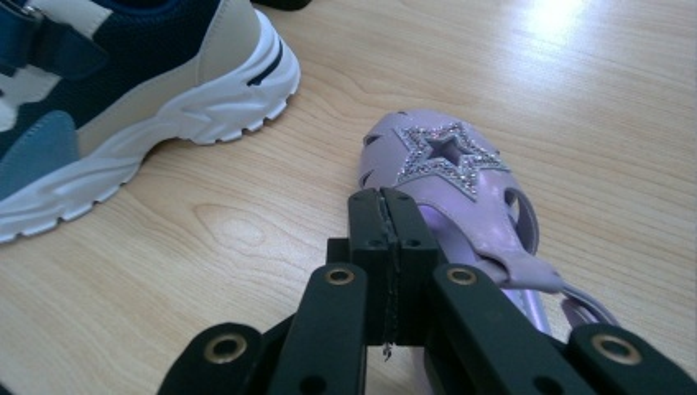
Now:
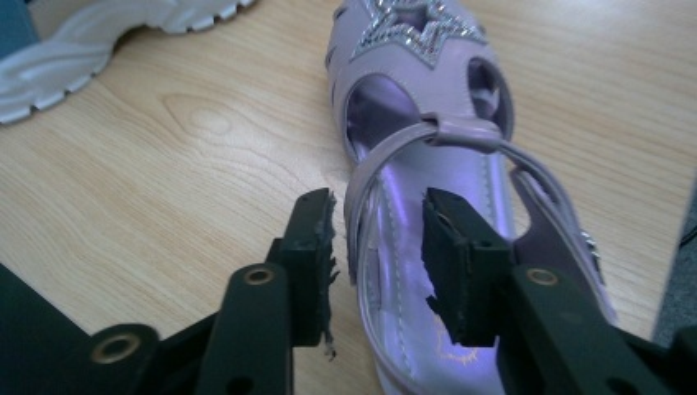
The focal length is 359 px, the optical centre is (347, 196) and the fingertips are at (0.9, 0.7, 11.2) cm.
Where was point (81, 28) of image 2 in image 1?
[119, 145]
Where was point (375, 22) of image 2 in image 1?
[412, 153]
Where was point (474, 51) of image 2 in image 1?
[505, 183]
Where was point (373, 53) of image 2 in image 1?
[417, 183]
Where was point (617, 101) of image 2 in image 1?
[614, 208]
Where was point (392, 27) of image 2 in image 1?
[429, 159]
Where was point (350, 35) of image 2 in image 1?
[389, 162]
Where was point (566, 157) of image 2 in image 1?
[581, 262]
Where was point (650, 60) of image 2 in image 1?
[633, 171]
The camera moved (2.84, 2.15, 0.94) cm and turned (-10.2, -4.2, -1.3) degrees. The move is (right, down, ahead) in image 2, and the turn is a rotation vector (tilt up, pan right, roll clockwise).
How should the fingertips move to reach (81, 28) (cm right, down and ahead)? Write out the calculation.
Match in image 1: (119, 145)
Lens distortion: small
Corrected for the turn = (119, 145) rotated by (10.2, 4.2, 1.3) degrees = (148, 76)
Parallax in x = 148 − 81 = 67 px
Pixels from centre = 148 − 347 = -199 px
Depth = (focal length × move right − pixels from centre × move ahead) / parallax = (359 × 2.84 − (-199) × 0.94) / 67 = (1019.56 − (-187.06)) / 67 = 1206.62 / 67 = 18.0 cm
Right of the camera ≈ -13.5 cm
Down from the camera ≈ -8.6 cm
From the fingertips = (right, down, depth) − fingertips = (-13.5, -8.6, 18.0) − (0.9, 0.7, 11.2) = (-14.4, -9.3, 6.8) cm
Is that point where the fingertips would close? no
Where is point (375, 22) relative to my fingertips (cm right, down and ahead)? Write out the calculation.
Match in image 1: (412, 153)
Lens distortion: small
Corrected for the turn = (412, 153) rotated by (10.2, 4.2, 1.3) degrees = (445, 87)
Parallax in x = 445 − 375 = 70 px
Pixels from centre = 445 − 347 = 98 px
Depth = (focal length × move right − pixels from centre × move ahead) / parallax = (359 × 2.84 − 98 × 0.94) / 70 = (1019.56 − 92.12) / 70 = 927.44 / 70 = 13.2 cm
Right of the camera = (x − centre x) × depth / focal length = (375 − 347) × 13.2 / 359 = 1.0 cm
Down from the camera = (y − centre y) × depth / focal length = (22 − 196) × 13.2 / 359 = -6.4 cm
From the fingertips = (right, down, depth) − fingertips = (1.0, -6.4, 13.2) − (0.9, 0.7, 11.2) = (0.1, -7.1, 2.0) cm
Is that point where the fingertips would close? no
